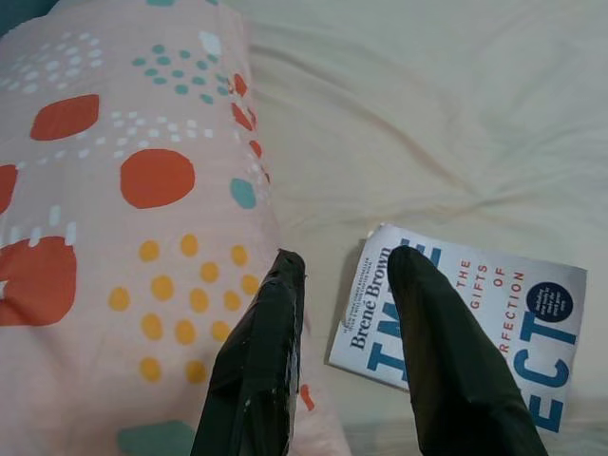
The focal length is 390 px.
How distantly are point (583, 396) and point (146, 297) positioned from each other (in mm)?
378

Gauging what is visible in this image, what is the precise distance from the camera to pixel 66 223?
0.27 m

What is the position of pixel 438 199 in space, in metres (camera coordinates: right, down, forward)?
(0.161, -0.035, 0.458)

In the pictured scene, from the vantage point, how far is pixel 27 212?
271mm

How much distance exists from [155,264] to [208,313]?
0.160 feet

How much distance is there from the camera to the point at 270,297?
0.08 meters

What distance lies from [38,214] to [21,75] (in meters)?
0.20

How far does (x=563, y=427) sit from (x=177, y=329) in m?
0.36

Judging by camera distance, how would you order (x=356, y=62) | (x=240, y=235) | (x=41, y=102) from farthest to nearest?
(x=356, y=62)
(x=41, y=102)
(x=240, y=235)

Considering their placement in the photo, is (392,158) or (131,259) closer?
(131,259)

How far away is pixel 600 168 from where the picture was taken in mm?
479

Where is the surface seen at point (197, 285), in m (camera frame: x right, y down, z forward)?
(-0.072, 0.038, 0.259)

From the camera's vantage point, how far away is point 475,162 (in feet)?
1.60

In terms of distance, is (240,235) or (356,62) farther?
(356,62)

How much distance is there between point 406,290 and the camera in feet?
0.30

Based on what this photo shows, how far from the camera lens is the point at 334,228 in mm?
437

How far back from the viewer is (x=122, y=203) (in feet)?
0.91

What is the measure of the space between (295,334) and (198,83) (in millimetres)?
361

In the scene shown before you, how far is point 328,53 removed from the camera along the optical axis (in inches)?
24.50

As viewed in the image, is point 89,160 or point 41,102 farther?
point 41,102

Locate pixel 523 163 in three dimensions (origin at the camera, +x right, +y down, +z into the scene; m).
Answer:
(0.281, -0.083, 0.486)

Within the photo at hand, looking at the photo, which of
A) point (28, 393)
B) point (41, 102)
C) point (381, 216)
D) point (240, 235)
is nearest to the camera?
point (28, 393)

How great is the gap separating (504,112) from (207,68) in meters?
0.41
